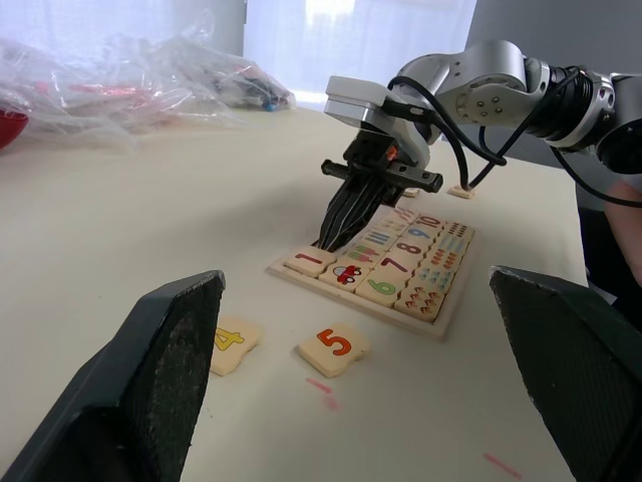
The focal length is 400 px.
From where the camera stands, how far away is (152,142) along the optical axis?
54.9 centimetres

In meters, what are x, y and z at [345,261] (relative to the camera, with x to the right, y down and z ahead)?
(0.019, 0.017, 0.312)

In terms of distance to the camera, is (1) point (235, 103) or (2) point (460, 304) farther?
(1) point (235, 103)

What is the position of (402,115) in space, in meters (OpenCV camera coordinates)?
(0.058, -0.088, 0.279)

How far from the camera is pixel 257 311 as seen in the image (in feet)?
0.829

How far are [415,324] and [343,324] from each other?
49 mm

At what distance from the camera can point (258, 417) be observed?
0.604 ft

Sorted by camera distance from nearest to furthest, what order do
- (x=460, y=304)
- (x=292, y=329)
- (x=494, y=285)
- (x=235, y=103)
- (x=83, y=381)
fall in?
(x=83, y=381)
(x=494, y=285)
(x=292, y=329)
(x=460, y=304)
(x=235, y=103)

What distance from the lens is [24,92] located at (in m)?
0.460

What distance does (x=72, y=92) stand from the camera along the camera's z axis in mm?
481

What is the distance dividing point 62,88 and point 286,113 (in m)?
0.453

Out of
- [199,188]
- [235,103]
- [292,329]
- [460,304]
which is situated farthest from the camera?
[235,103]

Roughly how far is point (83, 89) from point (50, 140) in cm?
7.6

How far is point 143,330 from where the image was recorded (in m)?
0.064

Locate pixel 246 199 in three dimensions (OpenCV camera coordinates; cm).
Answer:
(-7.8, -4.3, 41.3)

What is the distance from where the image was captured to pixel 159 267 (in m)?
0.283

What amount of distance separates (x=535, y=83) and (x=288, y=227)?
240 mm

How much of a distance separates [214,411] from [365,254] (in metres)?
0.180

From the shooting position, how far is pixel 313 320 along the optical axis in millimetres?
253

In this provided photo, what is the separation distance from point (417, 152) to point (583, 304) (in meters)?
0.267

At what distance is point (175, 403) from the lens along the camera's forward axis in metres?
0.069

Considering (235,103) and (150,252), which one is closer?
(150,252)

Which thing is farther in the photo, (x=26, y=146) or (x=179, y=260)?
(x=26, y=146)
